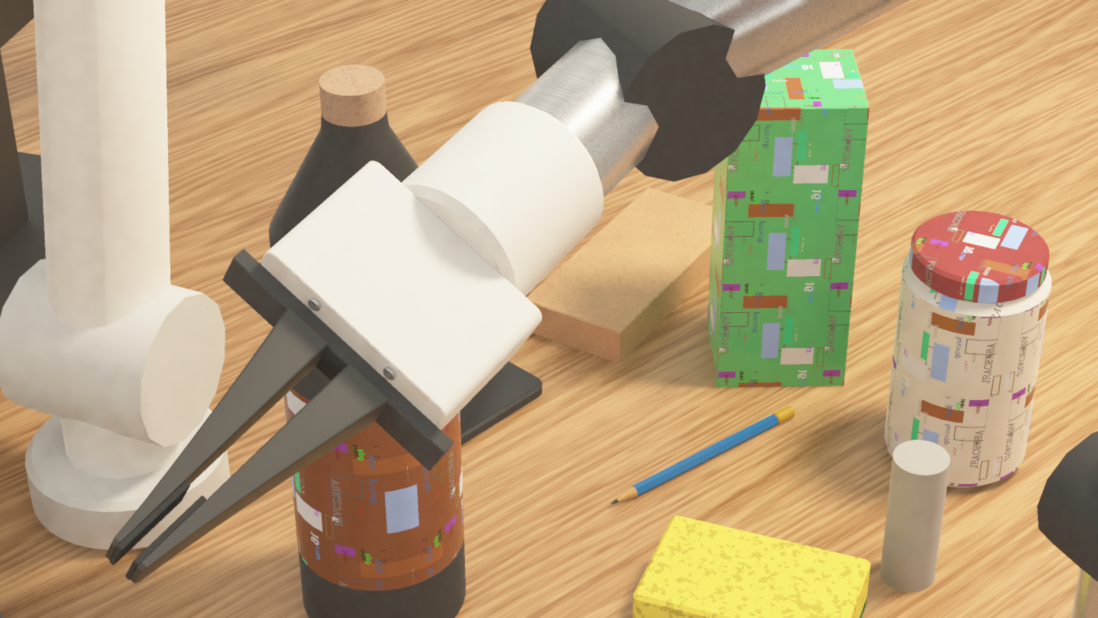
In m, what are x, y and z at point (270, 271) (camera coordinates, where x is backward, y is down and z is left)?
(-0.709, -0.012, 0.093)

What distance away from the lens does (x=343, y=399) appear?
696 millimetres

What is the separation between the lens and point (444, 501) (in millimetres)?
1073

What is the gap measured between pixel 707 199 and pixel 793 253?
0.799 feet

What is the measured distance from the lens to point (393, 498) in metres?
1.050

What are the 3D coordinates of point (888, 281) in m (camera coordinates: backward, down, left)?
(-1.389, -0.018, -0.223)

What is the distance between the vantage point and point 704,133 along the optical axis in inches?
31.65

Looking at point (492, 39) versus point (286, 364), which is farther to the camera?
point (492, 39)

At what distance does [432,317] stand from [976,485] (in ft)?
1.894

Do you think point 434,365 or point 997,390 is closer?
point 434,365

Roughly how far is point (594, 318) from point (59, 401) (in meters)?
0.344

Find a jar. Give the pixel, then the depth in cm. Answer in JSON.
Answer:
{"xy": [969, 342], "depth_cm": 114.8}

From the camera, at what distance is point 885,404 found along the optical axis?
1.278m

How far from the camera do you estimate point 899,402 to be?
3.945 feet

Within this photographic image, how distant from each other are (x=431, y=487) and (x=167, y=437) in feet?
0.556

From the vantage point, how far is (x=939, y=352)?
1159mm

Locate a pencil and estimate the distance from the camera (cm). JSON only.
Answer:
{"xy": [707, 454], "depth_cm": 122.8}

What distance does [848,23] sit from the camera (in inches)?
31.06

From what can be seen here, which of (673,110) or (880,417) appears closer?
(673,110)
